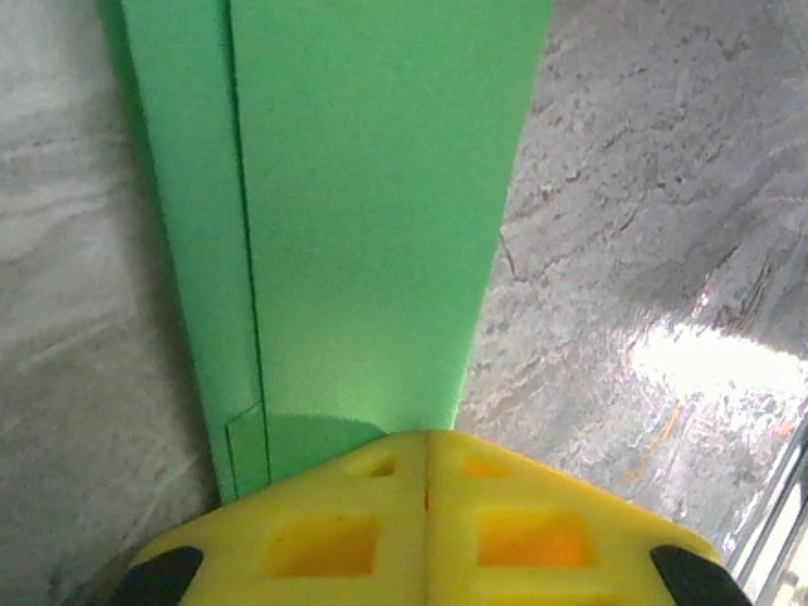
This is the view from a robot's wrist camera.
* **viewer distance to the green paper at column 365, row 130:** 7.3 centimeters.
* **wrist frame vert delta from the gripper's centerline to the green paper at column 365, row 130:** Up by 4.7 centimeters.
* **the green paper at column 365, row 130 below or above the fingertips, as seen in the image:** Above.
